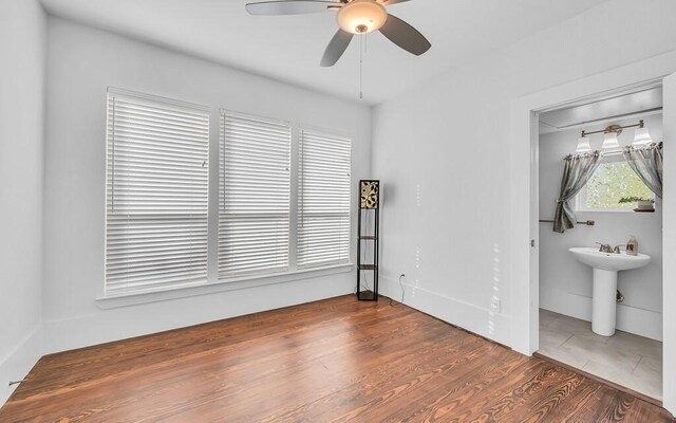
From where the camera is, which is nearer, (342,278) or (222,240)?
(222,240)

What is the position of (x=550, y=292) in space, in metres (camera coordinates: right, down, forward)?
(2.58, 0.98, 3.69)

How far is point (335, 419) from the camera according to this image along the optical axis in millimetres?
1759

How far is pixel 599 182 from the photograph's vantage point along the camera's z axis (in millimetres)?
3348

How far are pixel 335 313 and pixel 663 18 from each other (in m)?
3.55

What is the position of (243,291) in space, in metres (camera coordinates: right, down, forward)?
(-1.05, 0.89, 3.38)

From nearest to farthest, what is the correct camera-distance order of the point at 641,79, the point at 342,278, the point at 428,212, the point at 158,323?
the point at 641,79 → the point at 158,323 → the point at 428,212 → the point at 342,278

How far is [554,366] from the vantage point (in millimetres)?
2395

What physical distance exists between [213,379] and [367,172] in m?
3.11

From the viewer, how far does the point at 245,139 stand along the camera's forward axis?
3.35 metres

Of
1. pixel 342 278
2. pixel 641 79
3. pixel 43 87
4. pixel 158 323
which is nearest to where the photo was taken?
pixel 641 79

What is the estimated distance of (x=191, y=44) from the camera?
2805 millimetres

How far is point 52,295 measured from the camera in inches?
96.9

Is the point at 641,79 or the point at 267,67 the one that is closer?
the point at 641,79

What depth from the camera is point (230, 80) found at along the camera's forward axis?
3258 mm

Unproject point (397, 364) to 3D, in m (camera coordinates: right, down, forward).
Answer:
(0.47, 1.20, 2.39)

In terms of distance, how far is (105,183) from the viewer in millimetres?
2639

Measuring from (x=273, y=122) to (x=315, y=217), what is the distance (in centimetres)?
126

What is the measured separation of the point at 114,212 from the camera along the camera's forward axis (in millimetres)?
2662

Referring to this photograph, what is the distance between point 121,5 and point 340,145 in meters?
2.56

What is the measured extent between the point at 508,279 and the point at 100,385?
3.27 metres

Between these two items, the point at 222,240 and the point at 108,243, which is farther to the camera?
the point at 222,240

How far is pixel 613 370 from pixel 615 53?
2328 millimetres
